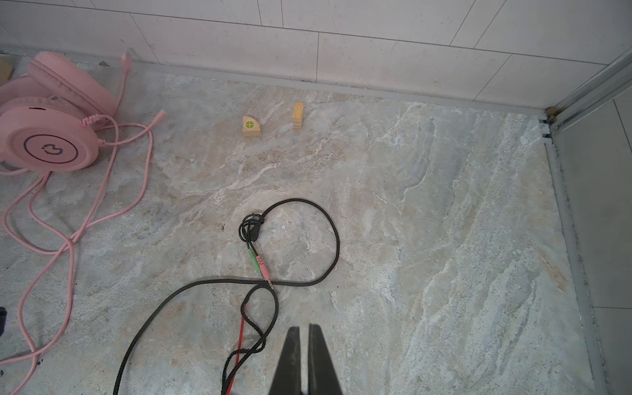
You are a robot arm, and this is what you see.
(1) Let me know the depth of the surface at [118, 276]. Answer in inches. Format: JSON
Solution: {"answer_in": 12.6}
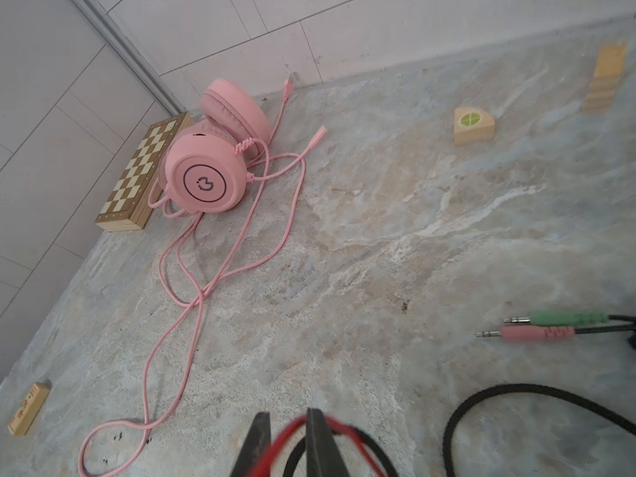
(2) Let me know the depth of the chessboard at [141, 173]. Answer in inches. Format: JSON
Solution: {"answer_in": 20.2}
